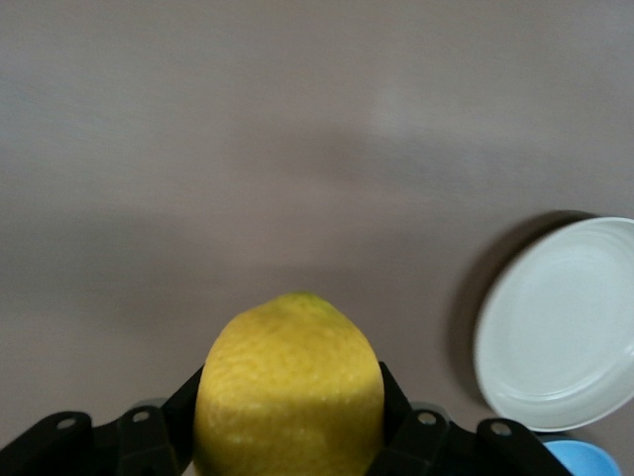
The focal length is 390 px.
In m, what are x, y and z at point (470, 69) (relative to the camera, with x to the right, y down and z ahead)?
(0.106, -0.121, 0.269)

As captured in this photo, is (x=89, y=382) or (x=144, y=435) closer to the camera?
(x=144, y=435)

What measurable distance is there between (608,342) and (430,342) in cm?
16.7

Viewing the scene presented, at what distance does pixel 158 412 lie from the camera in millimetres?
113

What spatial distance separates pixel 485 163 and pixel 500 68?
66 millimetres

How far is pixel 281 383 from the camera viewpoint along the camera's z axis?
10.4 centimetres

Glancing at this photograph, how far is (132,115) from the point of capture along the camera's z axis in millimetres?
237

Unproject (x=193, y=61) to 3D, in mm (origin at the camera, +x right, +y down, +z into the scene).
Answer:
(-78, -111, 236)

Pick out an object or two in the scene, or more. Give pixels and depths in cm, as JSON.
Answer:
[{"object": "beige plate", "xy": [563, 327], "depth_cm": 32.8}, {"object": "lemon", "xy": [289, 387], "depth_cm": 10.4}]

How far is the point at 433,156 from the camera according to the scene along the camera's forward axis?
280 millimetres

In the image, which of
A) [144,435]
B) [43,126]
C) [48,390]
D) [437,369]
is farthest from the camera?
[437,369]

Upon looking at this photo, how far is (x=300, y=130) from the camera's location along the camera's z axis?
258 millimetres

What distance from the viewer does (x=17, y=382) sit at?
26.6 centimetres

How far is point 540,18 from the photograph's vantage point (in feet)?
0.881

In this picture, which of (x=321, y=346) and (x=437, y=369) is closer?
(x=321, y=346)

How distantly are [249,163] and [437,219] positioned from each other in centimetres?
14.6

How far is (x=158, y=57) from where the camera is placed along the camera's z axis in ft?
0.760

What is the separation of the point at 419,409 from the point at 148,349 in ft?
0.737
